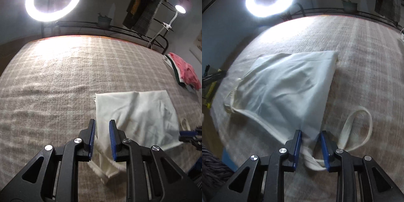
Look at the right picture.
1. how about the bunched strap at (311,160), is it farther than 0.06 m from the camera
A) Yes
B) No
A
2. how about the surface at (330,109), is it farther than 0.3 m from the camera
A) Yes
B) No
B
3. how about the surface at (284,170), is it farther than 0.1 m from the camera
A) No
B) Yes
A
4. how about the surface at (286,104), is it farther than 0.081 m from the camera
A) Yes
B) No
A
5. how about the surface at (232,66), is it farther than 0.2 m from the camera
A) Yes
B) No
A
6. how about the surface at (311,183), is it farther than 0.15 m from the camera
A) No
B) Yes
A
